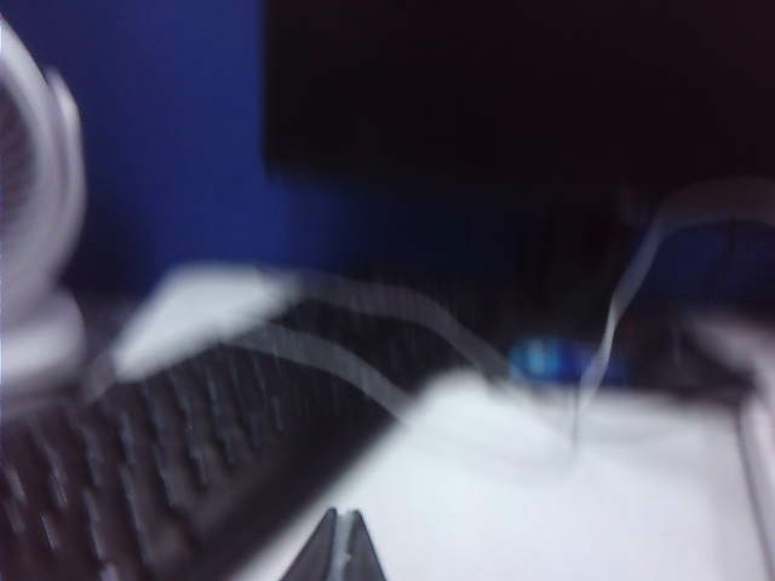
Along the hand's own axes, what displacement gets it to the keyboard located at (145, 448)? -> Left: 0.120m, down: 0.126m, forward: 0.141m.
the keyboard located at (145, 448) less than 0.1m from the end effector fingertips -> No.
